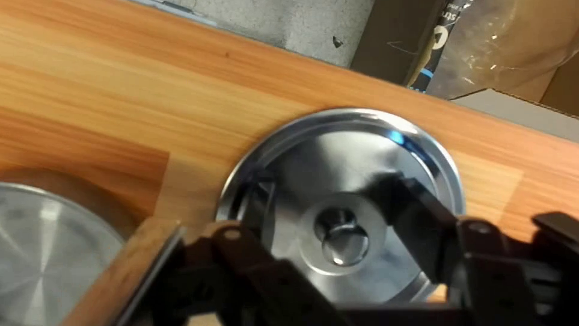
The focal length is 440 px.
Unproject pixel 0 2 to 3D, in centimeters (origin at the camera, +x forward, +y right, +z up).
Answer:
(13.6, -9.2, 5.1)

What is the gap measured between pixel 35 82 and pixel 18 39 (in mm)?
14

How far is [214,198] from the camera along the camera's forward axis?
0.167 metres

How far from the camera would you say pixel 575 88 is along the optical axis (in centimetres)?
76.4

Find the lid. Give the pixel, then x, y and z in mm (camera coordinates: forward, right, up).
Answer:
[330, 185], at (165, 15, -8)

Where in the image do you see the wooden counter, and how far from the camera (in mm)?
(29, 91), 145 mm

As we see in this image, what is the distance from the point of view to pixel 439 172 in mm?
171

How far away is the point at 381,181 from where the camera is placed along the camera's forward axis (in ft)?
0.548

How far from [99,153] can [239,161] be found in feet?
0.166

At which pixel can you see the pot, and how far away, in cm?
(15, 260), 16.2 cm

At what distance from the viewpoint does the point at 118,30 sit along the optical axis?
14.3cm

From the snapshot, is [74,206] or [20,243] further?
[20,243]

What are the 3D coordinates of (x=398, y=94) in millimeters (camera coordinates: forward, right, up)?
(165, 40, 25)

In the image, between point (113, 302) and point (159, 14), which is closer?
point (113, 302)

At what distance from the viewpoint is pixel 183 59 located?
14.9 centimetres

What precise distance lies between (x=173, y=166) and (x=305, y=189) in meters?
0.050

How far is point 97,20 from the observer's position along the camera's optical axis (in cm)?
14.2

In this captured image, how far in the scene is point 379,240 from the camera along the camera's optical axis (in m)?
0.169

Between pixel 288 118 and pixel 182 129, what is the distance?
3.8 centimetres

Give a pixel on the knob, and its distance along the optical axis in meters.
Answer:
[344,242], 0.164 meters

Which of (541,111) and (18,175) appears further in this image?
(541,111)
